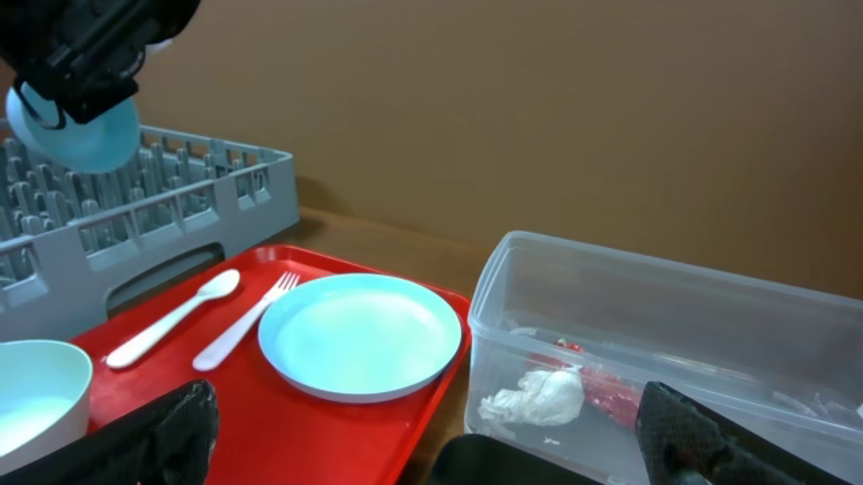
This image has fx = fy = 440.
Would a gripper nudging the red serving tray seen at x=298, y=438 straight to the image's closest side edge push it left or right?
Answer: Left.
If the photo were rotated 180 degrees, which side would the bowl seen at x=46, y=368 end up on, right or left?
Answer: Right.
